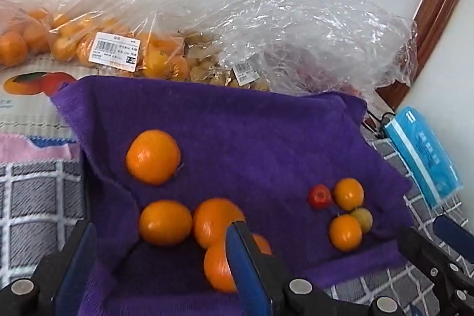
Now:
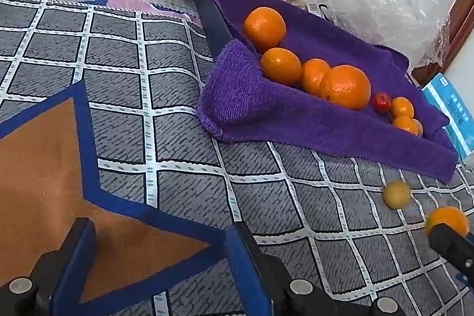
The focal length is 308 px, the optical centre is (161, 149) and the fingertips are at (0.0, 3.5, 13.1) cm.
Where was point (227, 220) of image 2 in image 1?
out of view
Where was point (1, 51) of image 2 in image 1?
out of view
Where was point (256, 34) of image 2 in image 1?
[139, 172]
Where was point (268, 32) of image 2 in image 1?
[153, 168]
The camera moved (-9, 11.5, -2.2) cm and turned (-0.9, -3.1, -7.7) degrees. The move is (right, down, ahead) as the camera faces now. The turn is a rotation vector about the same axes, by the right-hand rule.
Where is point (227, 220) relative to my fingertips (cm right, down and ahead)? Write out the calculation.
In image 1: out of view, so can't triangulate
Estimated depth ≈ 14.0 cm
Right of the camera = (x − centre x) × depth ÷ focal length = (227 − 161) × 14.0 ÷ 308 = 3.0 cm
Down from the camera = (y − centre y) × depth ÷ focal length = (220 − 149) × 14.0 ÷ 308 = 3.2 cm
From the fingertips = (right, down, depth) − fingertips = (3.0, 3.2, 14.0) − (0.0, 3.5, 13.1) = (3.0, -0.3, 0.9) cm
Between the fingers? maybe
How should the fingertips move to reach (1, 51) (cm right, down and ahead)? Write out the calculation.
In image 1: out of view, so can't triangulate
Estimated depth ≈ 17.8 cm
Right of the camera ≈ -10.7 cm
Down from the camera ≈ -6.6 cm
From the fingertips = (right, down, depth) − fingertips = (-10.7, -6.6, 17.8) − (0.0, 3.5, 13.1) = (-10.7, -10.1, 4.7) cm
Between the fingers? no
